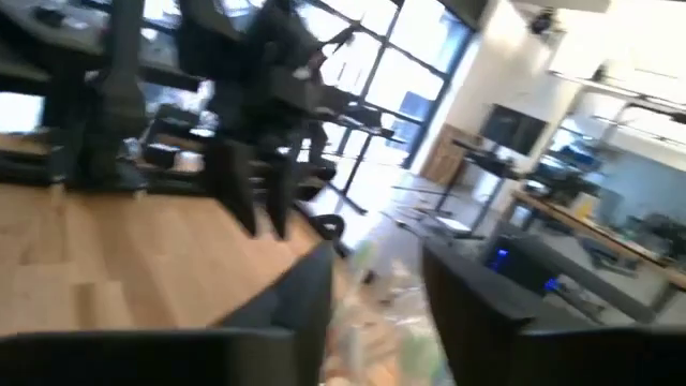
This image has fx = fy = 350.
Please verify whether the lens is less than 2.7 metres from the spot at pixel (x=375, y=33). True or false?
false

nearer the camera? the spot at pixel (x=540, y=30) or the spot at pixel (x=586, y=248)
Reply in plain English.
Between the spot at pixel (x=540, y=30) and the spot at pixel (x=586, y=248), the one more in the foreground is the spot at pixel (x=586, y=248).

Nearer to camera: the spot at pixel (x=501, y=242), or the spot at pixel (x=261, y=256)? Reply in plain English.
In this photo, of the spot at pixel (x=501, y=242) and the spot at pixel (x=261, y=256), the one closer to the camera is the spot at pixel (x=261, y=256).

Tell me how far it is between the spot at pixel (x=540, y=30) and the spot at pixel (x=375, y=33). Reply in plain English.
From the spot at pixel (x=540, y=30) to the spot at pixel (x=375, y=33) it is 2.19 metres.

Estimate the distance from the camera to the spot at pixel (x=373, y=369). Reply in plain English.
The scene depth at the spot at pixel (x=373, y=369) is 0.44 metres.

